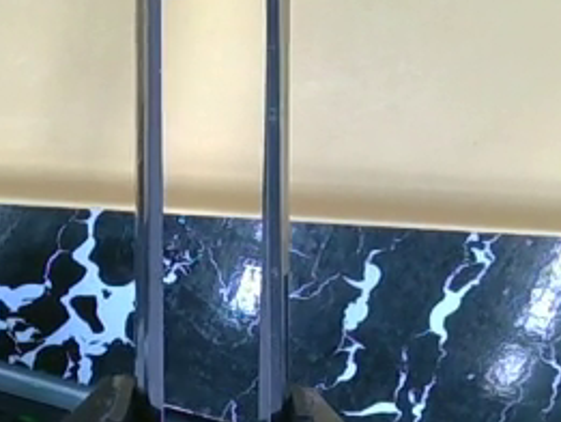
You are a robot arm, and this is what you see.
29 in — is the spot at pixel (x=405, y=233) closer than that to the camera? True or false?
true
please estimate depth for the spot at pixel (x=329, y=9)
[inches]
~10.8 in
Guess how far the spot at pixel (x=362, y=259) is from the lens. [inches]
~12.3 in
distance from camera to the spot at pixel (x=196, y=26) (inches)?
~10.7 in
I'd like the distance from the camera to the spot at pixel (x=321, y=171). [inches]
~11.6 in
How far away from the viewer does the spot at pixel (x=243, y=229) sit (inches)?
~12.0 in
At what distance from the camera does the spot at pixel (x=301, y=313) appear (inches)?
~12.6 in
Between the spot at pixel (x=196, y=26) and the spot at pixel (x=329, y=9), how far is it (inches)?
~1.7 in
